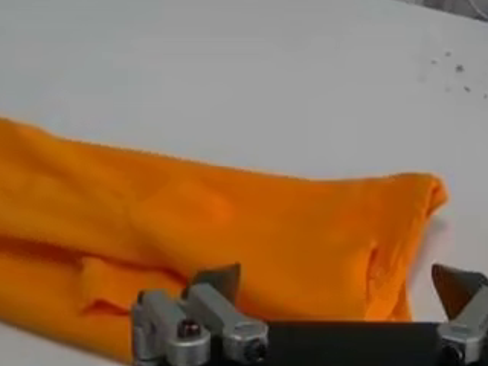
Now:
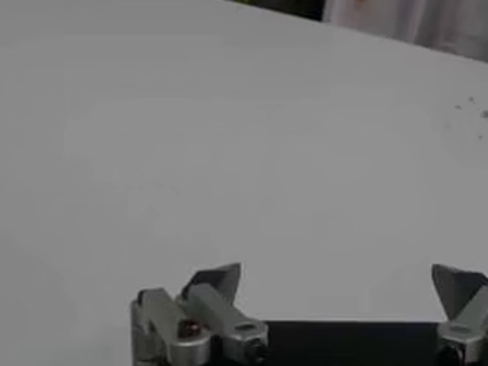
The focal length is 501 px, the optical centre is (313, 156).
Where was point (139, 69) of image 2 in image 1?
[148, 30]
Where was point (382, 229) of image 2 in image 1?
[345, 167]
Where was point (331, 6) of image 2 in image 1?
out of view
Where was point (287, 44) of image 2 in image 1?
[282, 3]
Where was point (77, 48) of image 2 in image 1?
[94, 11]
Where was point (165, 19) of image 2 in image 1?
out of view
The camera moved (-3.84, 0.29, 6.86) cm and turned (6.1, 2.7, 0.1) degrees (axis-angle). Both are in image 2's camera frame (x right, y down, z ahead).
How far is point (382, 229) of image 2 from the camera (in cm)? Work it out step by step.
In image 1: (345, 167)
Lens distortion: small
Corrected for the turn = (345, 167) rotated by (-6.1, -2.7, -0.1) degrees = (322, 221)
Disparity in x = 322 - 382 = -60 px
Pixels from centre = 322 - 313 = 9 px
Depth = (focal length * move right - pixels from centre * move ahead) / disparity = (501 * (-3.84) - 9 * 6.86) / (-60) = (-1923.84 - 61.74) / (-60) = -1985.58 / (-60) = 33.1 cm
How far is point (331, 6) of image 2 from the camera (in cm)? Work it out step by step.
In image 1: out of view, so can't triangulate
Depth by eye ~ 153.9 cm
